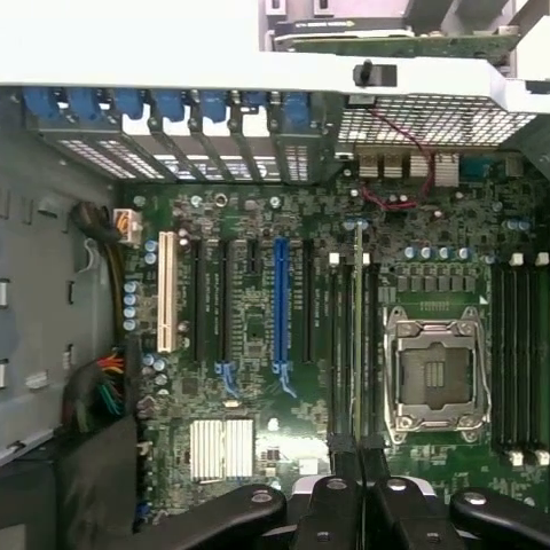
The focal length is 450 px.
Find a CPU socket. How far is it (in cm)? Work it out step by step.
Location: (435, 386)
Opposite edges: (437, 320), (437, 431)
Apparent span = 431 − 320 = 111 px
Actual span ≈ 8.3 cm
Distance from the camera = focal length × actual span / apparent span = 450 × 8.3 / 111 = 33.6 cm
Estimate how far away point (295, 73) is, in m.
0.192
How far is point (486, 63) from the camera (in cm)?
19.7
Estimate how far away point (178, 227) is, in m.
0.336
